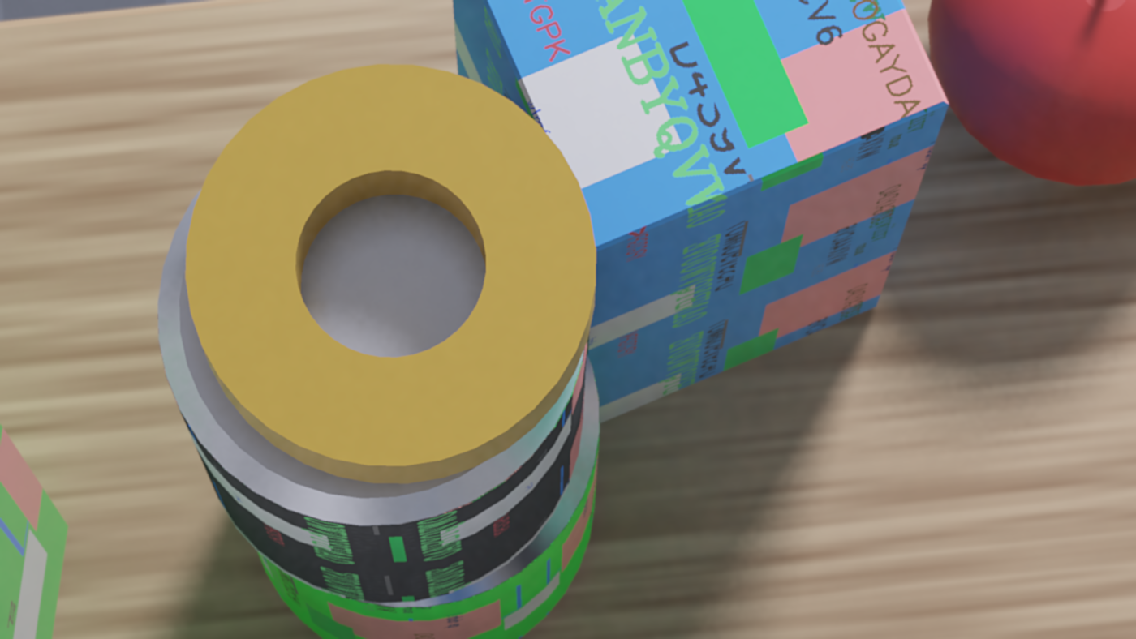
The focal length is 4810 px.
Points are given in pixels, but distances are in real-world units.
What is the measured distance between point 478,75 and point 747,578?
155mm

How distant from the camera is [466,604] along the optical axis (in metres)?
0.937

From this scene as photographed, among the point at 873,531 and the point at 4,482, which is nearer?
the point at 4,482

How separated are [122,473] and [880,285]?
0.169 meters

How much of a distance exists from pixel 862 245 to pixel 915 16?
0.110m

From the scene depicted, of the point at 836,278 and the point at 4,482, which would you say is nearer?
the point at 4,482

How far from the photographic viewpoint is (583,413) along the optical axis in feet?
2.987

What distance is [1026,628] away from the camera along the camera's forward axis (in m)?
1.035

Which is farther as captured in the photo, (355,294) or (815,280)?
(815,280)

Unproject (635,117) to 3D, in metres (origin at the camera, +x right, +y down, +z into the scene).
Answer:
(0.012, -0.036, 0.859)

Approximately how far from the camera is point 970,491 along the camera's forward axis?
1.040 meters

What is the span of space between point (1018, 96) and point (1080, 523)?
99 millimetres

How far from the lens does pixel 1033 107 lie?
100.3 centimetres

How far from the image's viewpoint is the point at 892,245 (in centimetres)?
97.9

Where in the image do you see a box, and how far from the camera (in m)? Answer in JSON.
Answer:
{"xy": [719, 164], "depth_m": 0.857}

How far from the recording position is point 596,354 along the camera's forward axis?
95.7 cm

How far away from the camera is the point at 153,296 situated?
41.23 inches

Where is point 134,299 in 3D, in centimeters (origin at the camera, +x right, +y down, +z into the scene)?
(-9.4, -0.4, 104.7)
